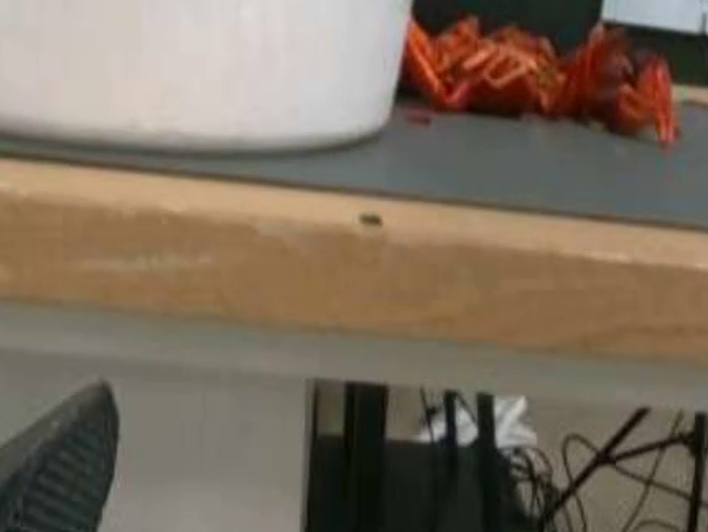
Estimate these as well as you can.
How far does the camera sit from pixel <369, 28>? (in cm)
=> Pixel <369, 28> sits about 27.1 centimetres away.
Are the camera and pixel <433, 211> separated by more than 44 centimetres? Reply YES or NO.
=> NO.
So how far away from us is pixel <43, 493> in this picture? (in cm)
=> Looks like 9.8 centimetres.
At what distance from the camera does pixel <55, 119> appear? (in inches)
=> I'd estimate 9.3 inches.
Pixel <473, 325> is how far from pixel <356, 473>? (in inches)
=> Approximately 36.1 inches.
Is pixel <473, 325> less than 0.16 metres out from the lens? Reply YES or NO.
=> NO.
